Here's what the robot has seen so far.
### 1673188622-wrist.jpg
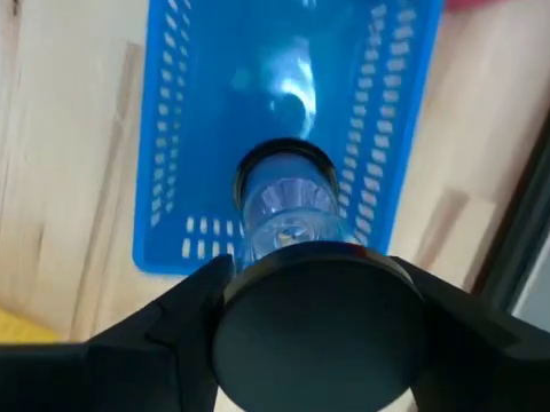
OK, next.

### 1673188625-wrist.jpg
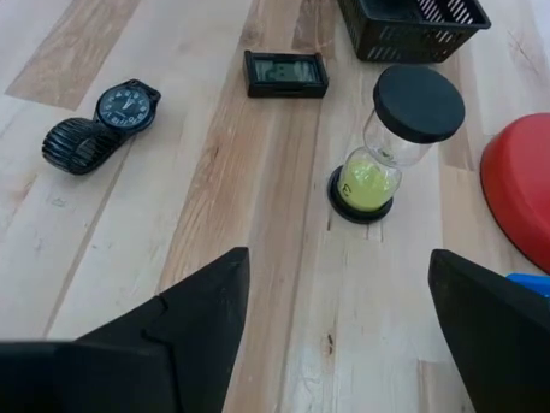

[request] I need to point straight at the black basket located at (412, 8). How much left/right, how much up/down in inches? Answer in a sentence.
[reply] You point straight at the black basket located at (412, 8) after moving 3.9 inches to the right and 3.8 inches up.
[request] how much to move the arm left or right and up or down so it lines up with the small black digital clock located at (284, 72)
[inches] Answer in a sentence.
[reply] In the plane normal to the approach direction, the tool must move to align with the small black digital clock located at (284, 72) by 1.0 inches to the left and 1.6 inches up.
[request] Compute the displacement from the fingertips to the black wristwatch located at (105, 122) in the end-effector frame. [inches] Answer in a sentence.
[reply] The arm brings its fingertips to the black wristwatch located at (105, 122) by translating the gripper 5.4 inches to the left, 0.5 inches up and 6.1 inches forward.
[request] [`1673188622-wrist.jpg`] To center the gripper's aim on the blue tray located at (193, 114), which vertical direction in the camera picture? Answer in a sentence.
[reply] To face the blue tray located at (193, 114) head-on, the arm should shift in its camera frame up.
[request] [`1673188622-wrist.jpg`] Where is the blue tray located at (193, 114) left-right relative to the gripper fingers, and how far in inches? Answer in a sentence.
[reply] The TCP must translate sideways to align with the blue tray located at (193, 114), by 2.0 inches to the left.
